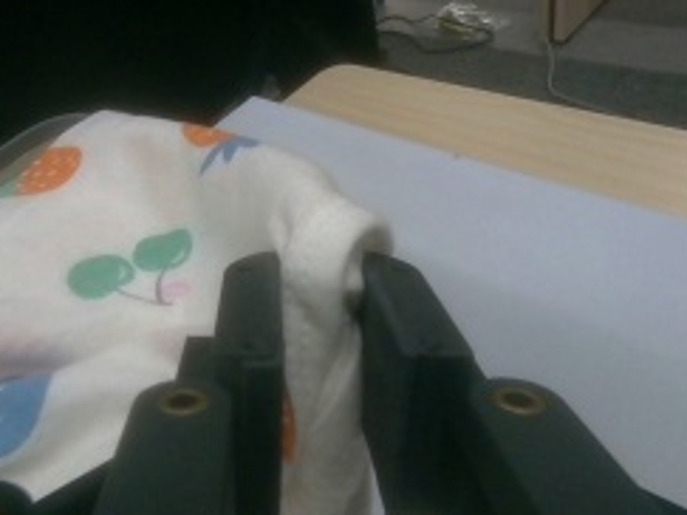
point [272, 137] depth (from camera) (inches) ... 19
point [204, 256] z-depth (inches) ... 5
point [255, 459] camera distance (inches) ... 3
the garment at pixel [15, 304] range from camera (inches) ... 5
closest to lens, point [128, 239] or point [513, 179] ... point [128, 239]
point [541, 63] depth (from camera) (inches) ... 66
distance from camera to point [674, 140] (inches) ... 16
Euclidean distance the garment at pixel [15, 304] to point [255, 459] (inches) ... 3
